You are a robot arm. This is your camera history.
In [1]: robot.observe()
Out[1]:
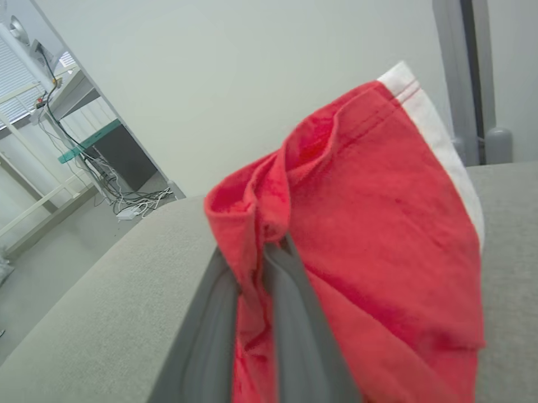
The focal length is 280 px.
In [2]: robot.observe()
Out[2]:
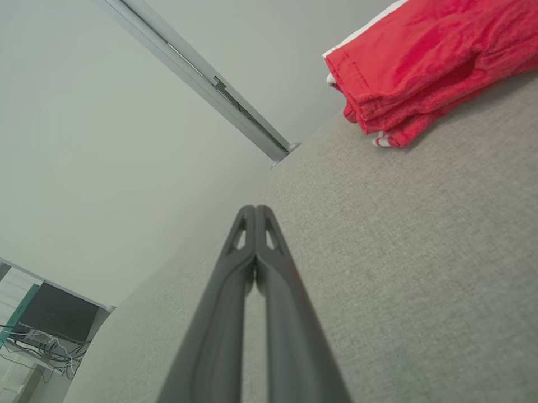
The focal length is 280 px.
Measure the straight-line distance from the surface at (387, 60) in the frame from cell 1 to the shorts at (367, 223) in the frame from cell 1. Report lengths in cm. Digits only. 46.5
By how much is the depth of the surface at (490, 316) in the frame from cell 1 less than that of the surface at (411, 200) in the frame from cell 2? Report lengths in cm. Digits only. 4.2
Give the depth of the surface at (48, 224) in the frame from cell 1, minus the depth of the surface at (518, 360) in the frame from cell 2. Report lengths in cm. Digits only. 227.7
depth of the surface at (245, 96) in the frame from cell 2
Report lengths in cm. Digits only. 66.3
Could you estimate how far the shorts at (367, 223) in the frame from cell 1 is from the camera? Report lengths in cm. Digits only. 13.5
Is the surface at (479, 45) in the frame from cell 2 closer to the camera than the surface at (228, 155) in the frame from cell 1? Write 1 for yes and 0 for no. 1
